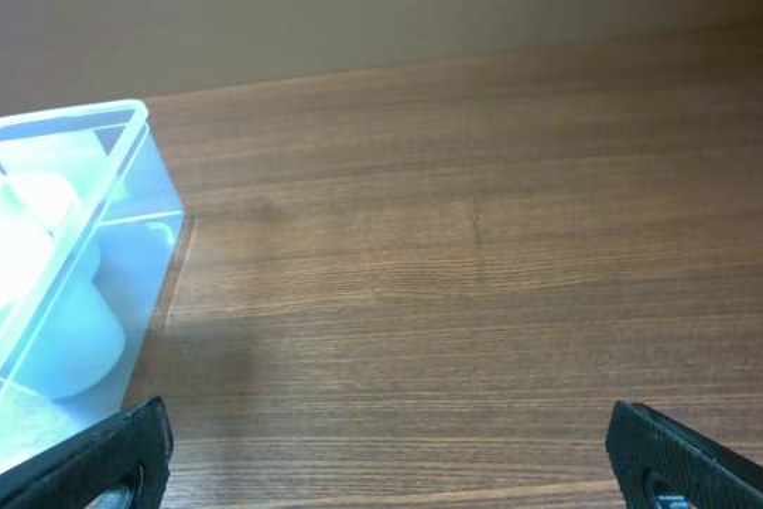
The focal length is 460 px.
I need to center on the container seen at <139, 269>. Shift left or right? left
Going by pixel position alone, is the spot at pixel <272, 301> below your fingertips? no
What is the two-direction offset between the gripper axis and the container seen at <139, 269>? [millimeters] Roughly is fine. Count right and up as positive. (-180, -68)
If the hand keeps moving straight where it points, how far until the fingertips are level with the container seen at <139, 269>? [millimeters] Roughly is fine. 204
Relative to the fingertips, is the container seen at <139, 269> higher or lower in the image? higher
